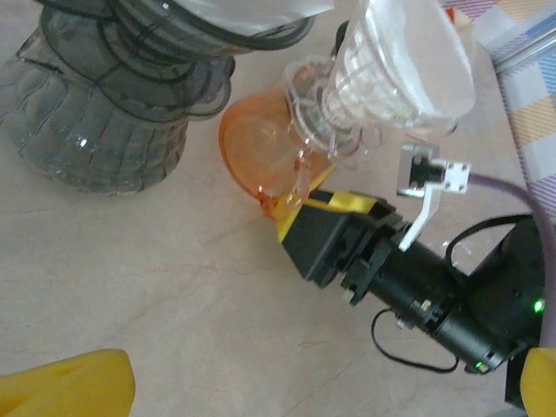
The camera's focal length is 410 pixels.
> Which is nearer the left edge of the frame, the orange cup seen at (262, 169) or the grey dripper seen at (169, 31)?
the grey dripper
> To crop this photo so the orange cup seen at (262, 169) stays in but the grey dripper seen at (169, 31) is cut off, which side should I trim from, right or left?
left
> Suppose a radar at the camera lens pinged once. Would the echo off the grey dripper seen at (169, 31) arrive after the echo off the orange cup seen at (262, 169)?
no
